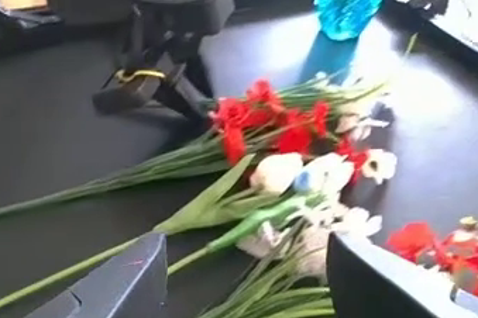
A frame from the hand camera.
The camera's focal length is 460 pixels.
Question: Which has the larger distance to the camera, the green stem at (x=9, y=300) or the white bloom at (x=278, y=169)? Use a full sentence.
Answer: Comparing the white bloom at (x=278, y=169) and the green stem at (x=9, y=300), the more distant object is the white bloom.

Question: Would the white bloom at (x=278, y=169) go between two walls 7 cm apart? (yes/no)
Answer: Yes.

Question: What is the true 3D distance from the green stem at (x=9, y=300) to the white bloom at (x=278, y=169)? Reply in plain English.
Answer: Straight-line distance, the green stem at (x=9, y=300) to the white bloom at (x=278, y=169): 0.221 m.

